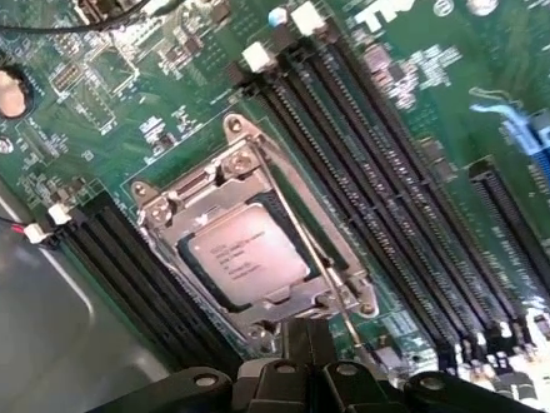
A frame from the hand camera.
camera to the metal-framed socket at (250, 237) distance pls Answer: The metal-framed socket at (250, 237) has a depth from the camera of 0.202 m.
What's the camera depth reading for the green Dell motherboard at (420, 79)? Answer: The distance between the lens and the green Dell motherboard at (420, 79) is 0.165 m.
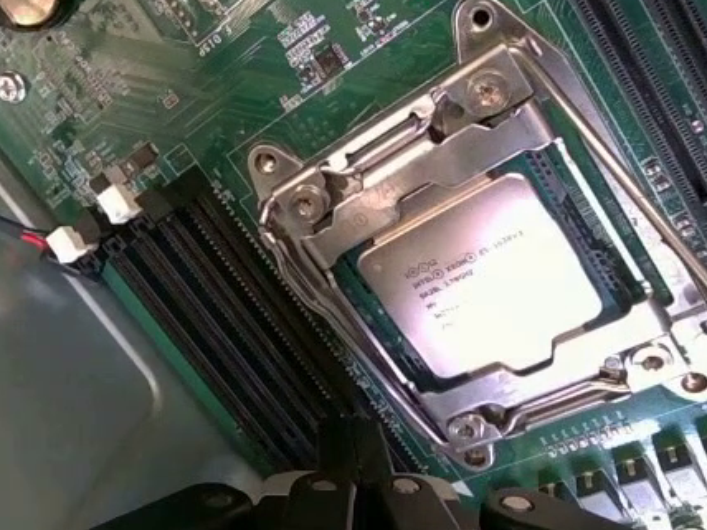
camera to the metal-framed socket at (673, 304) distance pls Answer: The metal-framed socket at (673, 304) has a depth from the camera of 0.146 m.
What's the camera depth reading for pixel (279, 174)? Answer: The distance between the lens and pixel (279, 174) is 0.154 m.
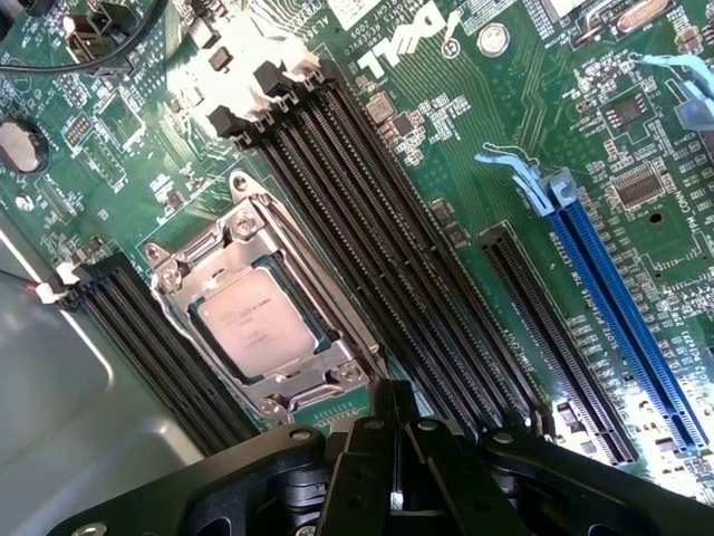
camera to the socket at (292, 381) distance pls Answer: The socket at (292, 381) has a depth from the camera of 0.181 m.
What's the camera depth reading for the cpu at (259, 322)? Answer: The distance between the lens and the cpu at (259, 322) is 0.172 m.
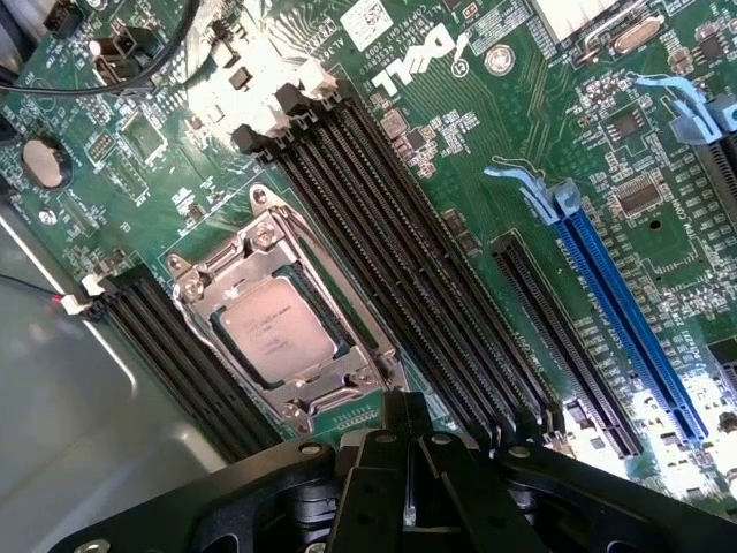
camera to the green motherboard at (484, 138) distance pls Answer: The green motherboard at (484, 138) has a depth from the camera of 0.140 m.
What's the camera depth reading for the metal-framed socket at (283, 327)? Answer: The distance between the lens and the metal-framed socket at (283, 327) is 0.183 m.
